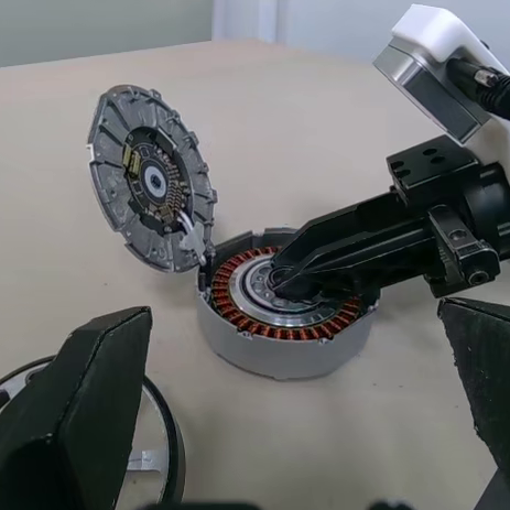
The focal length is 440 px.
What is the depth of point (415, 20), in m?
0.14
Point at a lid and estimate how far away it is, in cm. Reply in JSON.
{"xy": [156, 197], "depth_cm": 19.9}
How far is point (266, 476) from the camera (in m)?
0.15
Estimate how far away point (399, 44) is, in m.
0.14
